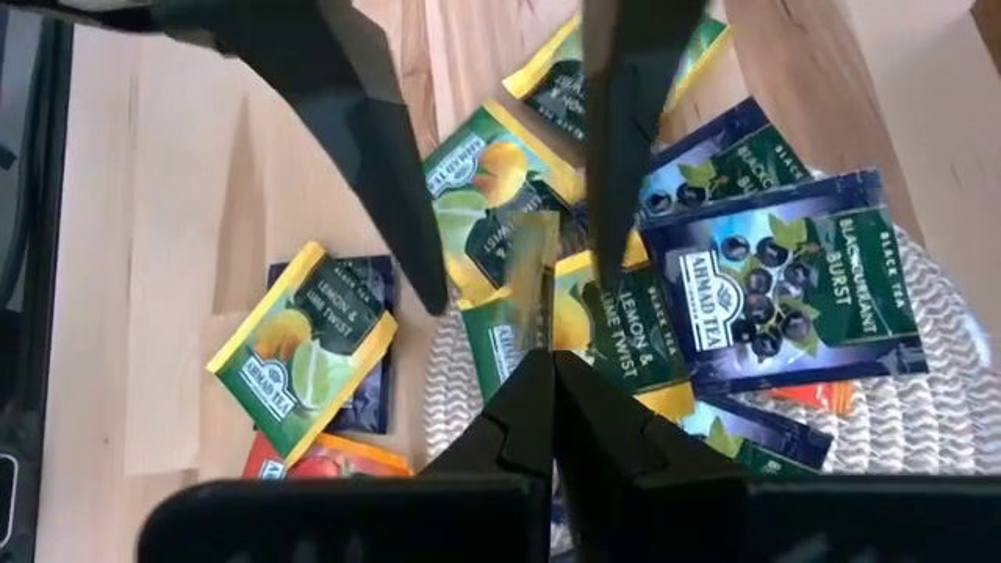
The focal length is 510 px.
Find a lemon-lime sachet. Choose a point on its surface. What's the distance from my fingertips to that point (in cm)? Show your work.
Where the fingertips would meet: pixel (558, 369), depth ≈ 10.9 cm
Lemon-lime sachet: pixel (307, 344), depth ≈ 21.7 cm
Ahead = object depth − fingertip depth = 21.7 − 10.9 = 10.8 cm
Right of the fingertips ≈ -9.7 cm
Down from the fingertips ≈ 0.8 cm
Straight-line distance = √(ahead² + right² + down²) = √(10.8² + (-9.7)² + 0.8²) = 14.5 cm
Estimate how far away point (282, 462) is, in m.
0.210
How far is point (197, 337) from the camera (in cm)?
24.4
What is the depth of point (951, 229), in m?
0.179
